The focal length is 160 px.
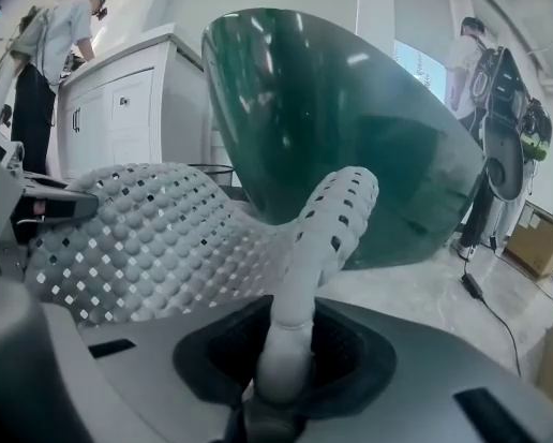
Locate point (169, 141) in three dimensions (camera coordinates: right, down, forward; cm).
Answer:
(-42.9, -31.4, 55.3)

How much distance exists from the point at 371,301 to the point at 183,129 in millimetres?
989

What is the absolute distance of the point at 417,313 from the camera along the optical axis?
1.107 feet

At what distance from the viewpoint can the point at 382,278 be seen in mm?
483

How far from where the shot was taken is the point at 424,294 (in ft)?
1.307

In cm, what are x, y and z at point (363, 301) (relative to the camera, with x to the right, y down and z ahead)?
(24.2, 23.0, 39.7)

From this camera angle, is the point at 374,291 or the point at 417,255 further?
the point at 417,255

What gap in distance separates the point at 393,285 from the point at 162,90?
104.4 centimetres

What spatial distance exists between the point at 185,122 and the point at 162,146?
228mm

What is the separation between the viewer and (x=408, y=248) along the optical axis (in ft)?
1.545

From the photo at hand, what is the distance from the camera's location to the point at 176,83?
0.479 meters

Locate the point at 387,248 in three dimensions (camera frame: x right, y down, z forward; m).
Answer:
(0.361, 0.091, 0.462)

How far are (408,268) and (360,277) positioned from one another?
25.2 cm

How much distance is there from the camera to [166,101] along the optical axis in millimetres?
463

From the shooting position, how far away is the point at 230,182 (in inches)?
23.18

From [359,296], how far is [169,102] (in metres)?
0.939

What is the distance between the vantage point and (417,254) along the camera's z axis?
50.8 cm

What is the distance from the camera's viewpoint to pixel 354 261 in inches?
19.38

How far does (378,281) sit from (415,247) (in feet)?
0.638
